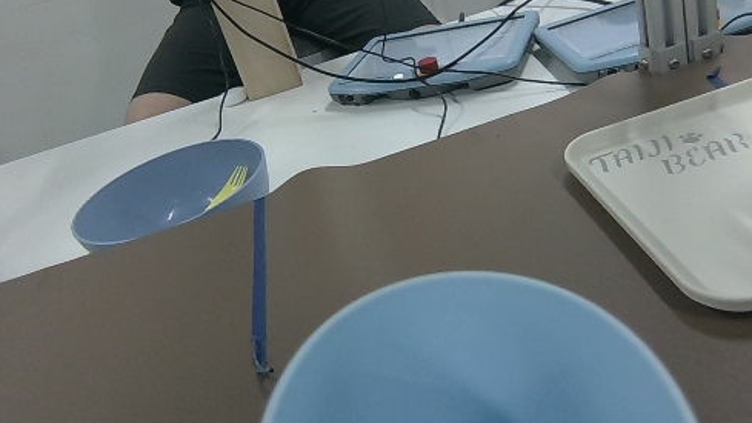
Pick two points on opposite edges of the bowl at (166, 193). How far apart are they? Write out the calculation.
Real span ≈ 19.4 cm
Opposite edges: (72, 222), (264, 159)
Span in the image = √((264 − 72)² + (222 − 159)²) = 202 px
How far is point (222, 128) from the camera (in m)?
1.10
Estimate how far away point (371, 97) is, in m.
1.03
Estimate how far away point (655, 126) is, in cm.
54.3
